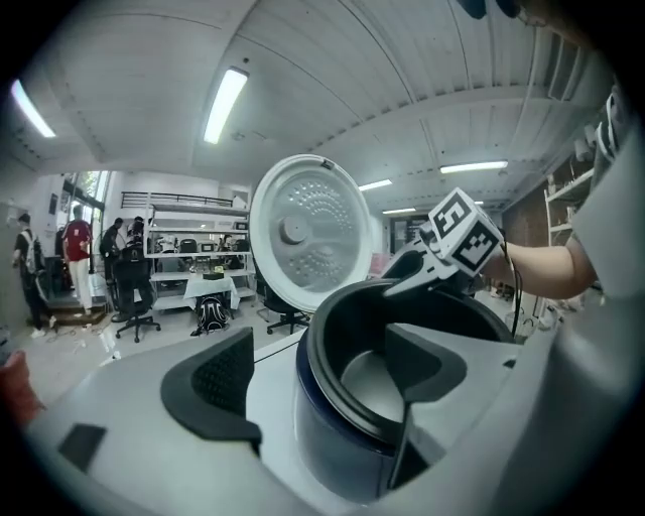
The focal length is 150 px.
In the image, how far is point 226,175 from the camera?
2953 millimetres

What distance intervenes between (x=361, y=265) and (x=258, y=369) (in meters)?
0.394

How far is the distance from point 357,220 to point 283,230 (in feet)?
0.615

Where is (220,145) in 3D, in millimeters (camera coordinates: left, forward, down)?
(1753, 2033, -1940)

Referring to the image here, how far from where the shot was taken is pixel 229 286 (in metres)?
2.086

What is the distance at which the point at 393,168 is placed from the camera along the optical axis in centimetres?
303.6

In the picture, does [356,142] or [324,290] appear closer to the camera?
[324,290]

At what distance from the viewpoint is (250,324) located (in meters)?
2.043

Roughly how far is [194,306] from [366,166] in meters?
4.148

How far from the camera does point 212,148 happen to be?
2053mm

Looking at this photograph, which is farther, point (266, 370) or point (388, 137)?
point (388, 137)

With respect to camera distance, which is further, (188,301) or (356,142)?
(356,142)

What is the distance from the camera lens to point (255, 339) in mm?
1693

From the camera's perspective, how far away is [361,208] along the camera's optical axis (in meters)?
0.325

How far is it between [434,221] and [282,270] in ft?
0.728

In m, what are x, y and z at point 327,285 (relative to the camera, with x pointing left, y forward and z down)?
(-0.013, 0.267, 0.054)

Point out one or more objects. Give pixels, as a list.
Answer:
- dark blue wall [324,432]

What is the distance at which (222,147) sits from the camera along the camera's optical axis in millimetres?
2103
